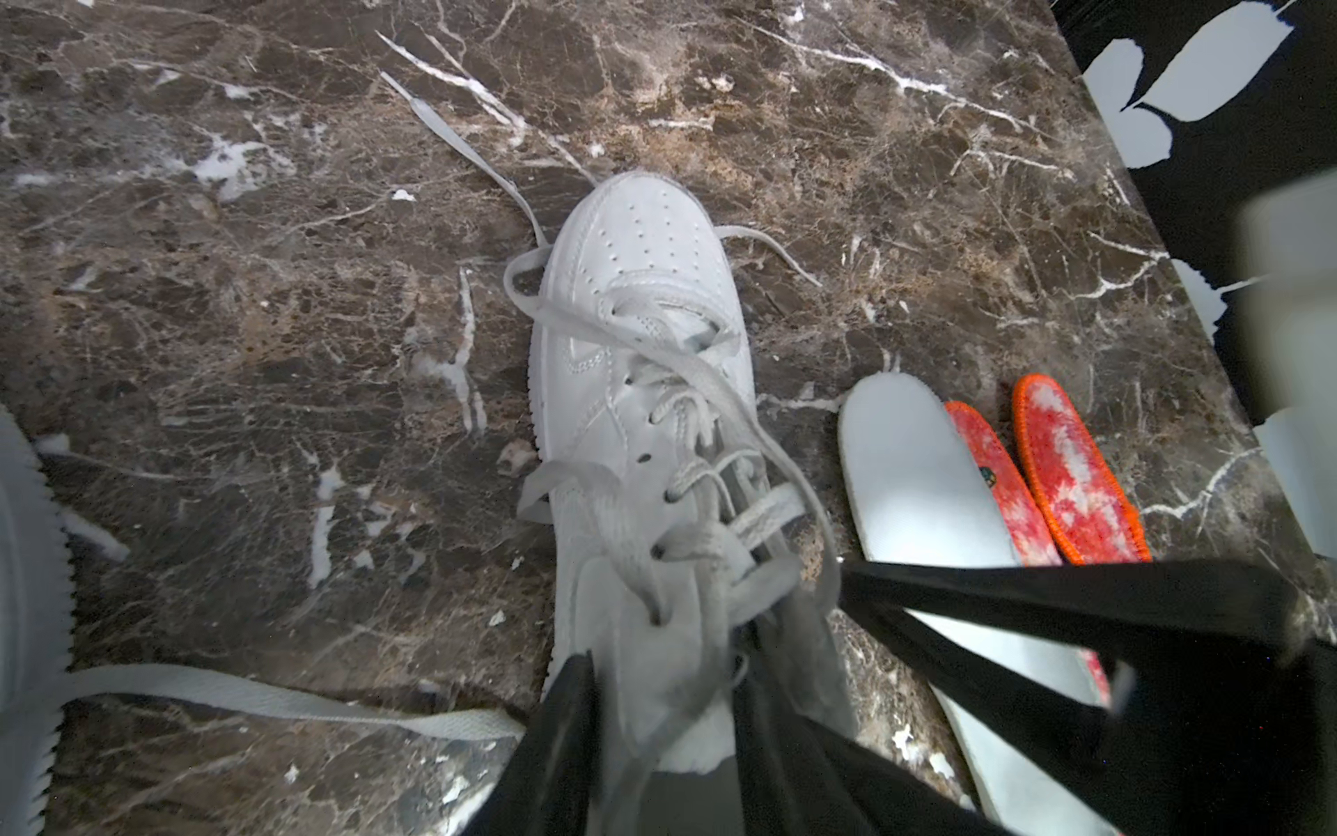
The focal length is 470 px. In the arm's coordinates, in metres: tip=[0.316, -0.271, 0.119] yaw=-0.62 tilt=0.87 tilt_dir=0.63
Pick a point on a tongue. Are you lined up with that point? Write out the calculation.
Tongue: pixel (680, 653)
Going straight down, the gripper lands at: (657, 670)
Offset right in the image ≈ -0.002 m
Offset up in the image ≈ 0.005 m
Image right, in the arm's axes = (cos(yaw), sin(yaw)) = (cos(-0.62), sin(-0.62)) = (0.814, -0.581)
Image up, in the arm's axes = (-sin(yaw), cos(yaw)) = (0.581, 0.814)
Move = offset right × image right + offset up × image up = -0.002 × (0.814, -0.581) + 0.005 × (0.581, 0.814) = (0.001, 0.005) m
Target = tip + move = (0.316, -0.271) + (0.001, 0.005) = (0.317, -0.266) m
Distance to move = √(0.001² + 0.005²) = 0.005 m
Lined up (within 0.02 m)? 0.005 < 0.02, so yes
